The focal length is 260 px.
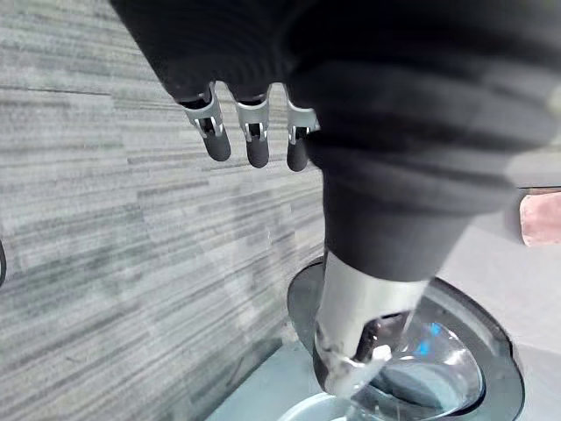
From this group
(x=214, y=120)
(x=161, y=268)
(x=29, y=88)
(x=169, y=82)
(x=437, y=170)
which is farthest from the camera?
(x=161, y=268)

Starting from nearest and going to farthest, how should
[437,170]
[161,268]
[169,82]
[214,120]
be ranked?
[437,170], [169,82], [214,120], [161,268]

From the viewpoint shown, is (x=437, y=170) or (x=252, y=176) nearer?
(x=437, y=170)

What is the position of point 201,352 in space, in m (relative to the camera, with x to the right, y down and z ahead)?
(-0.215, 0.332, 0.659)

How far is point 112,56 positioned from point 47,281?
42.6cm

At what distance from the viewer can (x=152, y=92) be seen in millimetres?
566

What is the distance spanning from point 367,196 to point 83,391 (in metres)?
0.647

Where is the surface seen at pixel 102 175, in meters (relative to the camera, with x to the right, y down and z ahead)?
(-0.348, -0.082, 0.499)

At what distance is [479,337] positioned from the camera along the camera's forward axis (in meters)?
0.339

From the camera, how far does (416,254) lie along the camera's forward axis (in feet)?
0.226

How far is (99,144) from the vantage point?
0.494 meters

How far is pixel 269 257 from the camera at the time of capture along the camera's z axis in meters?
0.850

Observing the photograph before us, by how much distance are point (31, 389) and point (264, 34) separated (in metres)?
0.631

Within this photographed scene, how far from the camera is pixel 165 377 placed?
590 millimetres

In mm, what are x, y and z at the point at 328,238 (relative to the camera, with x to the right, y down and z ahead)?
(13, 6, 84)

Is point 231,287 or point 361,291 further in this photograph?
point 231,287

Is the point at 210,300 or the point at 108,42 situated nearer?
the point at 108,42

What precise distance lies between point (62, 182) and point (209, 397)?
0.597 meters

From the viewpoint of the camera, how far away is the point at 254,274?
0.802 metres

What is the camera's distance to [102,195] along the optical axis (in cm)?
49.9

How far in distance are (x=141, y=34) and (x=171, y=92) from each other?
0.081 feet

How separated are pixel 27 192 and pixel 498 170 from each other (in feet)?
1.930

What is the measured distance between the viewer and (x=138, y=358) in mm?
546
